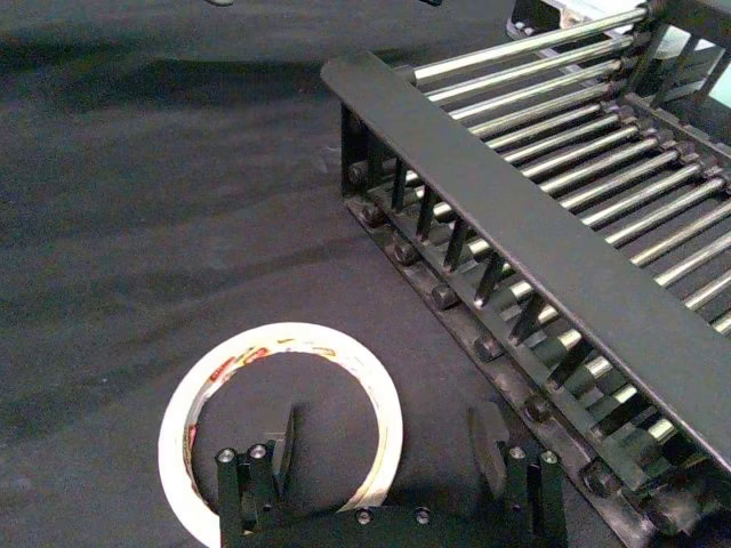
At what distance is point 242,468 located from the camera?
0.151m

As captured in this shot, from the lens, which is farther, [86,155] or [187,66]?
[187,66]

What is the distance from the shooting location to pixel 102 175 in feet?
0.909

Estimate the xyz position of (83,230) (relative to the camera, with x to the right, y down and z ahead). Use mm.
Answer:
(-157, -28, 247)

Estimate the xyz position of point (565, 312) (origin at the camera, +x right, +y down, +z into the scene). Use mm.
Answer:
(52, 8, 117)

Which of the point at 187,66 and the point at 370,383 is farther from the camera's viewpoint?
the point at 187,66

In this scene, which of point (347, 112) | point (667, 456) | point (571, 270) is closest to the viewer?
point (571, 270)

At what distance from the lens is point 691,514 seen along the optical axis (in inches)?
5.24

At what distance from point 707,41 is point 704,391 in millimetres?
270

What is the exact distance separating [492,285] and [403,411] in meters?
0.064

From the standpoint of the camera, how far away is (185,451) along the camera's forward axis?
0.168m

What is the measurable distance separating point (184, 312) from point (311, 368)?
0.069 meters

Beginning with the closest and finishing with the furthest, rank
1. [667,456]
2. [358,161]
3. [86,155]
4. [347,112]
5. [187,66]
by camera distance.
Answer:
[667,456], [347,112], [358,161], [86,155], [187,66]

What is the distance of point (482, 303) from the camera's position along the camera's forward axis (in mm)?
194

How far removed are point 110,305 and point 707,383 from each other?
9.17 inches

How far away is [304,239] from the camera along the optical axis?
24.8 centimetres

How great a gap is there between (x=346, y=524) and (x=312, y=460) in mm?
59

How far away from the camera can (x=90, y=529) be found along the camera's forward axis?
156 millimetres

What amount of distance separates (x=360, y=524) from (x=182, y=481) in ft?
0.252

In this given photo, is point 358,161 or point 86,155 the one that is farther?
point 86,155

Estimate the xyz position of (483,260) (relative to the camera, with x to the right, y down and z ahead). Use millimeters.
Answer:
(58, -10, 227)

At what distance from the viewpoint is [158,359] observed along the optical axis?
19.9 centimetres

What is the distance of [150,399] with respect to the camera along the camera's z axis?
0.187 metres
